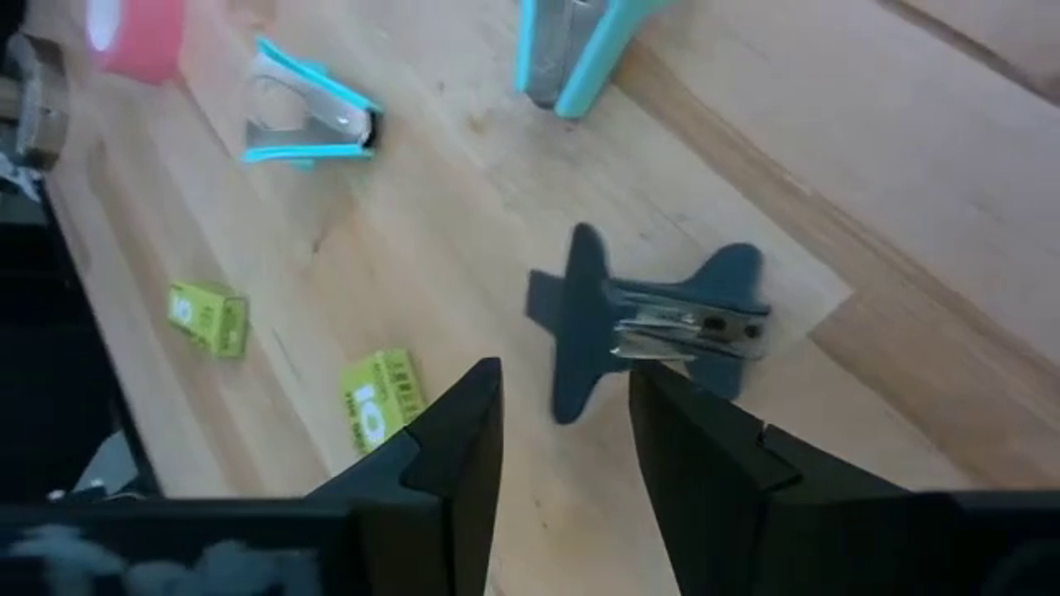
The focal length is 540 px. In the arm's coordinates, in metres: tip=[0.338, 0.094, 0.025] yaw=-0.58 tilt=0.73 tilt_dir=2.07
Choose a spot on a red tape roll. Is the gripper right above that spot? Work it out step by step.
Red tape roll: pixel (134, 33)
Spot straight below the gripper: (589, 386)
Error right in the picture ≈ -0.265 m
Error up in the picture ≈ 0.145 m
Picture right, in the arm's axes = (cos(yaw), sin(yaw)) = (cos(-0.58), sin(-0.58)) = (0.836, -0.548)
Picture up, in the arm's axes = (-sin(yaw), cos(yaw)) = (0.548, 0.836)
Move = error right × picture right + error up × picture up = -0.265 × (0.836, -0.548) + 0.145 × (0.548, 0.836) = (-0.142, 0.266) m
New position = tip + move = (0.338, 0.094) + (-0.142, 0.266) = (0.196, 0.360) m
Length of the move = √((-0.142)² + 0.266²) = 0.302 m
Lined up (within 0.02 m)? 0.302 ≥ 0.02, so no
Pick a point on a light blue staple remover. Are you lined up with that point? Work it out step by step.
Light blue staple remover: pixel (575, 32)
Spot straight below the gripper: (589, 386)
Error right in the picture ≈ -0.015 m
Error up in the picture ≈ 0.083 m
Picture right, in the arm's axes = (cos(yaw), sin(yaw)) = (cos(-0.58), sin(-0.58)) = (0.836, -0.548)
Picture up, in the arm's axes = (-sin(yaw), cos(yaw)) = (0.548, 0.836)
Move = error right × picture right + error up × picture up = -0.015 × (0.836, -0.548) + 0.083 × (0.548, 0.836) = (0.033, 0.078) m
New position = tip + move = (0.338, 0.094) + (0.033, 0.078) = (0.371, 0.172) m
Length of the move = √(0.033² + 0.078²) = 0.085 m
Lined up (within 0.02 m)? 0.085 ≥ 0.02, so no
